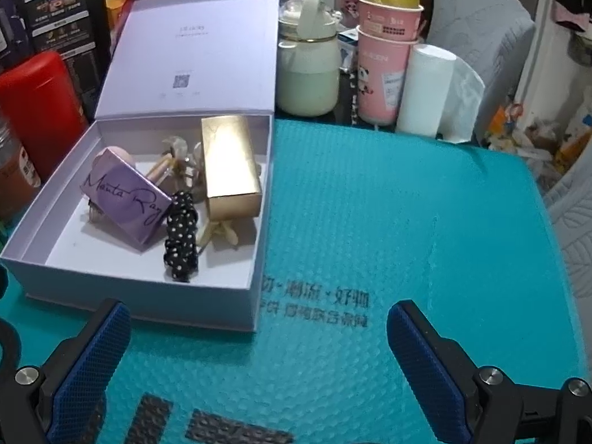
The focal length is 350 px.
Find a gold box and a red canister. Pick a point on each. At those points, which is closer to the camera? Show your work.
Gold box: pixel (233, 181), depth ≈ 28.7 cm
Red canister: pixel (35, 94), depth ≈ 33.0 cm
Compare the depths: 28.7 < 33.0
Closer to the camera: gold box
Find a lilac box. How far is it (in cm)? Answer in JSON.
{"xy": [196, 51], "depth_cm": 40.4}
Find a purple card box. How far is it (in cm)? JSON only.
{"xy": [114, 186], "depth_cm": 31.1}
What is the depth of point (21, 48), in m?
0.337
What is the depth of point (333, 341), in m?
0.244
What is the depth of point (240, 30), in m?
0.407
